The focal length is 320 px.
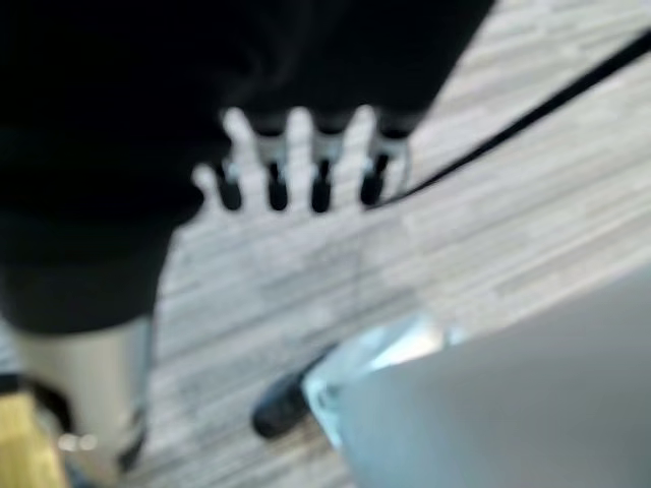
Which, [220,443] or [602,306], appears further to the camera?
[220,443]

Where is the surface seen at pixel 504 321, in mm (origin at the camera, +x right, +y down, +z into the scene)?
(349, 113, 585)

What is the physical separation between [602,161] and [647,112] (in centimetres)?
18.9

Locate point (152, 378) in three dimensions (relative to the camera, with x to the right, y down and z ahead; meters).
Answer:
(-0.256, 0.193, 0.520)

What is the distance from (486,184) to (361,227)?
279 mm

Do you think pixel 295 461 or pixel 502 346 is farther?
pixel 295 461

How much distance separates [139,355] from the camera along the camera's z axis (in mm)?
168

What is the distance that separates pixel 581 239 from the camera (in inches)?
25.16

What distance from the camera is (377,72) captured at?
4.61 inches

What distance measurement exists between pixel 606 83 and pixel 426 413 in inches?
38.20

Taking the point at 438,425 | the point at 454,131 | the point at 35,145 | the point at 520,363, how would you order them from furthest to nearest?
1. the point at 454,131
2. the point at 438,425
3. the point at 520,363
4. the point at 35,145

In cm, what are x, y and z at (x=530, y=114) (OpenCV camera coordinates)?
(12.0, -8.0, 17.7)

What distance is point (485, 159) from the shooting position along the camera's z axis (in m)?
0.669

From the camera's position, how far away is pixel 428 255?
608 millimetres

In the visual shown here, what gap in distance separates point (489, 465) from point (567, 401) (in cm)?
3.6

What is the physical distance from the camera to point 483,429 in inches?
4.84

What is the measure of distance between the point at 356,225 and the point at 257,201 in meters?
0.192

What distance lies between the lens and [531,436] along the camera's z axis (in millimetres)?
105

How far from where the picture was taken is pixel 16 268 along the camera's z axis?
10.9cm

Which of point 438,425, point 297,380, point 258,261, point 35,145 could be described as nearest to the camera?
point 35,145

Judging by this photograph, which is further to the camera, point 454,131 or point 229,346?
point 454,131

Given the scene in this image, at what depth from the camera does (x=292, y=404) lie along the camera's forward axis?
48.0 centimetres

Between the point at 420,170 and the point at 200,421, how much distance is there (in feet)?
1.993
